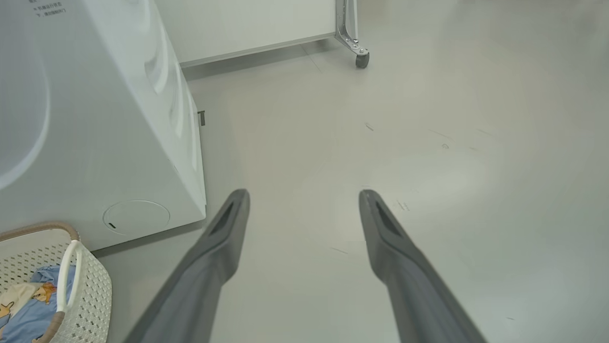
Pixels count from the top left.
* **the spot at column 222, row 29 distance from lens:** 97.2 cm
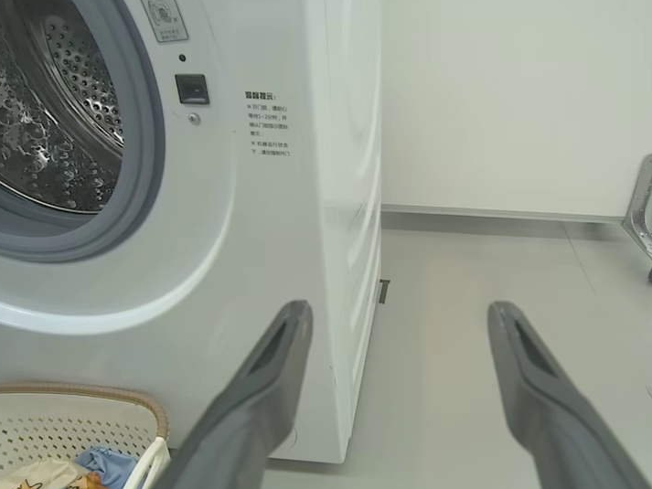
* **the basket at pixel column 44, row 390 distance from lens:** 52.8 cm
